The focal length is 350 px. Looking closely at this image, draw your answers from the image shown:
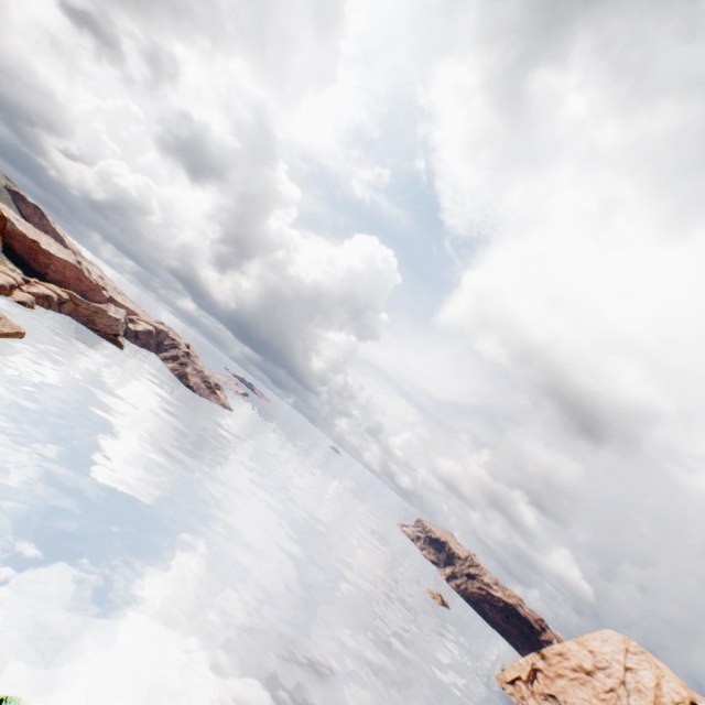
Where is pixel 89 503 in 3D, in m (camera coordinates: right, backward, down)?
(-29.53, -39.62, 17.03)

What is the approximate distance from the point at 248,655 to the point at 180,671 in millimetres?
8971

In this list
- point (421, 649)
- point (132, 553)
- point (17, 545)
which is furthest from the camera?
point (421, 649)

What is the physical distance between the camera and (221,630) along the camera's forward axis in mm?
36844

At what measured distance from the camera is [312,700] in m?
37.2

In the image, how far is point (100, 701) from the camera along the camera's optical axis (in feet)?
77.6

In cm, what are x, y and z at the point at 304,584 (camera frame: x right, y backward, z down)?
(-800, -5888, 3873)

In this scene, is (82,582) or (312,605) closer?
(82,582)

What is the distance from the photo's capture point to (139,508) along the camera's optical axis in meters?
45.3

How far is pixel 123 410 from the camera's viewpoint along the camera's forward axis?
6988cm

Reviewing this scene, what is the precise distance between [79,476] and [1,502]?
36.3ft

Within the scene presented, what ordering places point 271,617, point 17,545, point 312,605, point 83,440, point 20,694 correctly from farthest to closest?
point 312,605 → point 83,440 → point 271,617 → point 17,545 → point 20,694

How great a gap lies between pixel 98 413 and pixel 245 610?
136ft

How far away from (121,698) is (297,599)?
106ft

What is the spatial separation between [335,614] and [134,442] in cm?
4424

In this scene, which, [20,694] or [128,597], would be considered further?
[128,597]

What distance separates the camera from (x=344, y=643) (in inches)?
2020

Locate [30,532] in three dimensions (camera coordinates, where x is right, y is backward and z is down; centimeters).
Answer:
(-2845, -3112, 1590)

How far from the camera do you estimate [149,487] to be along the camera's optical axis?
51406 mm

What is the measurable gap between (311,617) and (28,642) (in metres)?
37.0

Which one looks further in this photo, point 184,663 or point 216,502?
point 216,502

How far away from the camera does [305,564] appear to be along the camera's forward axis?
66.2 meters

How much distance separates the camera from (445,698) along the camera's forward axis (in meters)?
58.3
